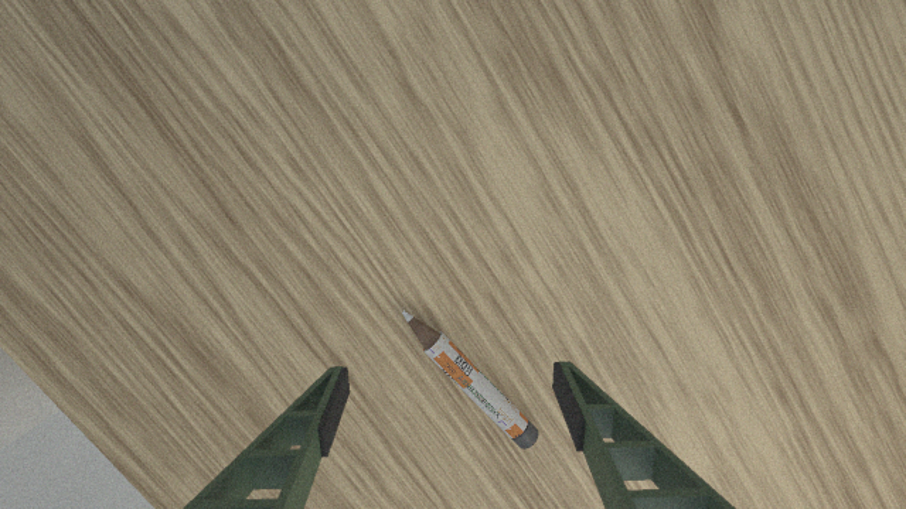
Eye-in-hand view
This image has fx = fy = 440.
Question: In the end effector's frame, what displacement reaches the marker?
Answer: right 1.3 cm, then down 6.0 cm, then forward 8.4 cm

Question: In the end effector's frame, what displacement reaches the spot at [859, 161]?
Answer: right 20.3 cm, then up 5.4 cm, then forward 10.1 cm

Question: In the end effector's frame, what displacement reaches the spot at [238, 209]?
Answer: left 10.9 cm, then up 2.9 cm, then forward 10.9 cm

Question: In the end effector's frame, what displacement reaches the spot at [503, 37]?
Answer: right 2.6 cm, then up 11.0 cm, then forward 11.1 cm

